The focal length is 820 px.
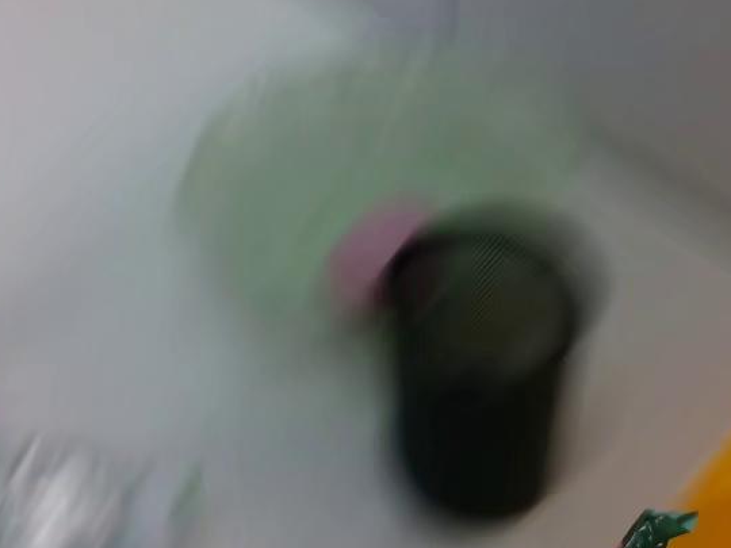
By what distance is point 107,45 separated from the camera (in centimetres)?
60.5

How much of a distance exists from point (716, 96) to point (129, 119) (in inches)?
14.23

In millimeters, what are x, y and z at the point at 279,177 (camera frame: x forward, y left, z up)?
(497, 52, 58)

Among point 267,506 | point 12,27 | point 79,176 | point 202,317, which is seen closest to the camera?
point 267,506

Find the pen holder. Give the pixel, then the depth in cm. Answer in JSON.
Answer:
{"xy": [482, 393], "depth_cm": 31.1}

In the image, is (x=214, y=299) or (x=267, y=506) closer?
(x=267, y=506)

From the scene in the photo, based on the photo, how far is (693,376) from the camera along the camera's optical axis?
389mm

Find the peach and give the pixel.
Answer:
[367,249]

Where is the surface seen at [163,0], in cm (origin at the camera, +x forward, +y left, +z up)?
(63.8, 15.6, 21.2)

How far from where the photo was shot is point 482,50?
55.5cm

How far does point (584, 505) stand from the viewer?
1.157 feet

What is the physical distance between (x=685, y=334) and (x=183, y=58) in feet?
1.266

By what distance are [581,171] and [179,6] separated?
1.116 feet

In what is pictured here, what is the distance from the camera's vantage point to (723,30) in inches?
16.32

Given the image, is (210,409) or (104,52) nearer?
(210,409)

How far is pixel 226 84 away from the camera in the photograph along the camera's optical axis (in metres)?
0.562

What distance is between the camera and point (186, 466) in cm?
38.0

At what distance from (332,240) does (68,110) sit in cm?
22.5

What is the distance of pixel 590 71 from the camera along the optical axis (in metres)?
0.496
